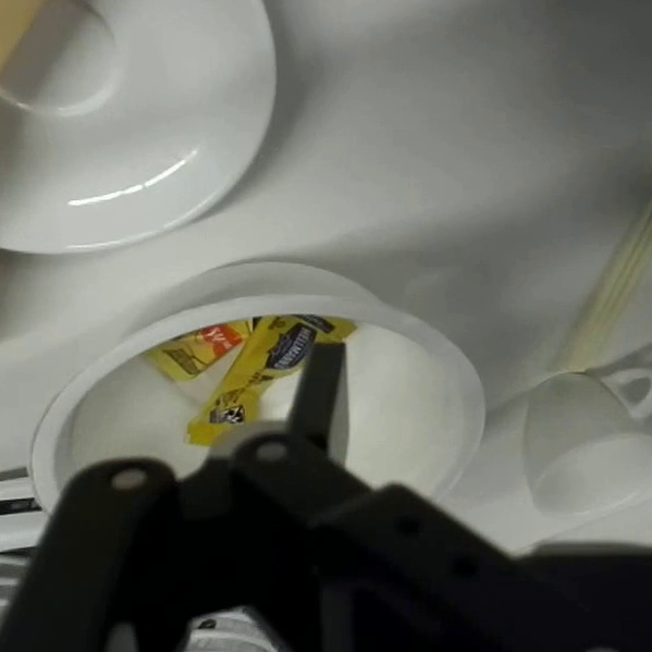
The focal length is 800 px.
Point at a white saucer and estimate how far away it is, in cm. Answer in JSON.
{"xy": [127, 111], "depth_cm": 23.2}
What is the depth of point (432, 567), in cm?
8.5
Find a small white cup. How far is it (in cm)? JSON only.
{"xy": [597, 457], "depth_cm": 34.6}
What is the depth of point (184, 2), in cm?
21.3
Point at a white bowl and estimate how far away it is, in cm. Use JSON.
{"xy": [118, 416], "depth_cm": 30.8}
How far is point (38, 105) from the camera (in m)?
0.225
